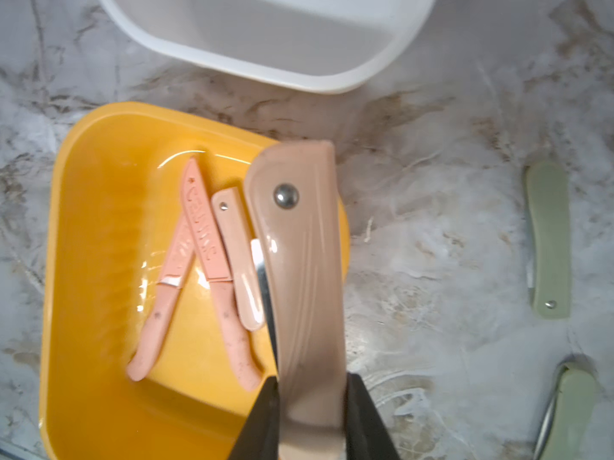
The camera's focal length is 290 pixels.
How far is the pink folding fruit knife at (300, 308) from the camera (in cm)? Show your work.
Actual size ~ 2.2 cm
Edges: (263, 313), (342, 303)
Apparent size = sqrt((342 - 263)**2 + (313 - 303)**2) = 80 px
Distance = focal length * actual size / apparent size = 290 * 2.2 / 80 = 8.0 cm
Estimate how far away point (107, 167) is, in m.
0.179
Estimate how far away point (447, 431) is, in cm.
22.3
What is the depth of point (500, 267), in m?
0.197
